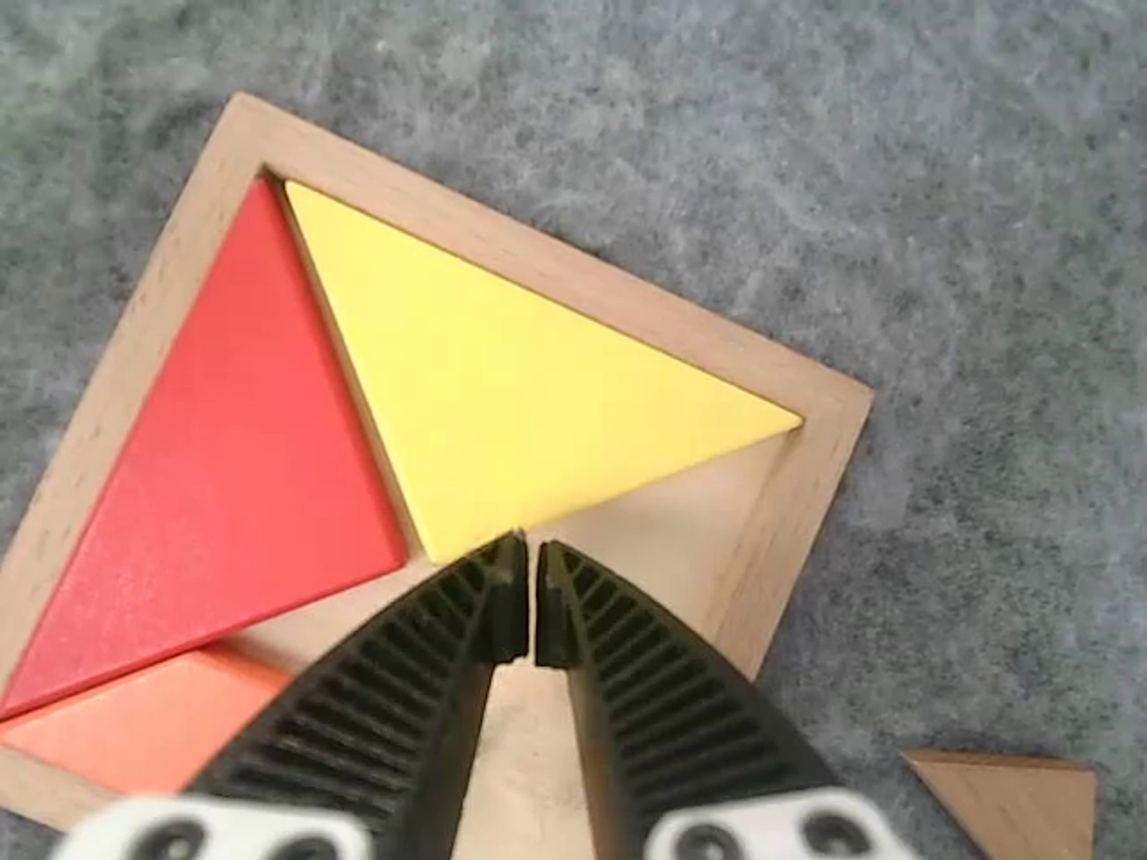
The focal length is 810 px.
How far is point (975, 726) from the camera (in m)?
0.151
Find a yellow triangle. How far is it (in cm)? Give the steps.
Pixel: (502, 384)
Edges: (427, 556), (546, 299)
Size in pixels = sqrt((546 - 427)**2 + (556 - 299)**2) = 283 px
True size ~ 4.8 cm
Depth = focal length * true size / size in pixels = 810 * 4.8 / 283 = 13.7 cm
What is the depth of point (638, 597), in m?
0.109
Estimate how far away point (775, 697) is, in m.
0.149
